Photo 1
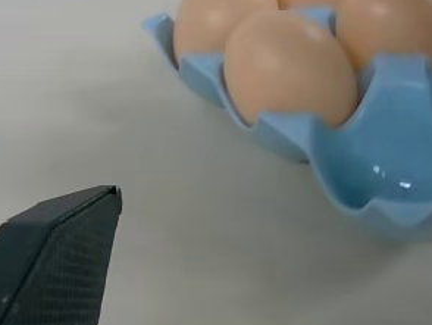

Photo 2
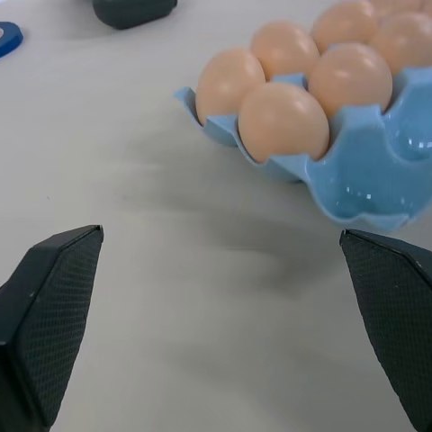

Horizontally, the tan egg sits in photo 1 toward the right.
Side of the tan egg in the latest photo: right.
